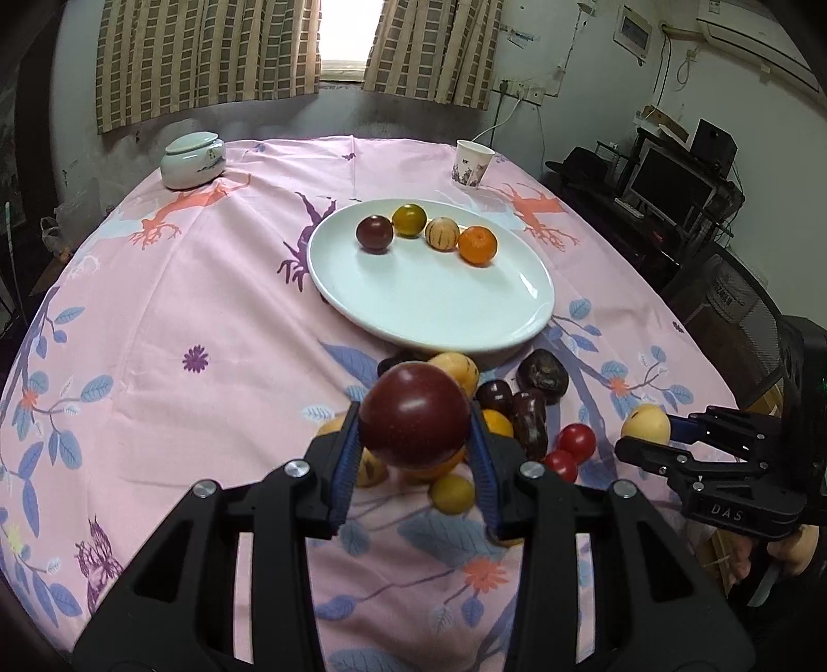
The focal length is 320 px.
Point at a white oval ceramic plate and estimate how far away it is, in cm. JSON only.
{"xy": [414, 295], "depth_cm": 30.7}
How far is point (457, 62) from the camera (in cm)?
77.7
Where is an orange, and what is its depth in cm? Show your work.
Pixel: (478, 243)
Opposite edges: (458, 245), (497, 245)
Apparent size = 497 − 458 = 39 px
Physical size ≈ 4.5 cm
Depth = focal length × physical size ÷ apparent size = 320 × 4.5 ÷ 39 = 36.9 cm
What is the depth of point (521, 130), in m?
1.141
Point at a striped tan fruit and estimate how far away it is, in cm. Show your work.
Pixel: (440, 232)
Opposite edges: (425, 234), (459, 234)
Apparent size = 459 − 425 = 34 px
Physical size ≈ 3.9 cm
Depth = focal length × physical size ÷ apparent size = 320 × 3.9 ÷ 34 = 36.7 cm
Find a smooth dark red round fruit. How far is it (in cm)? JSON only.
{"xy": [414, 416], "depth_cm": 9.6}
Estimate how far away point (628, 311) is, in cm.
35.3
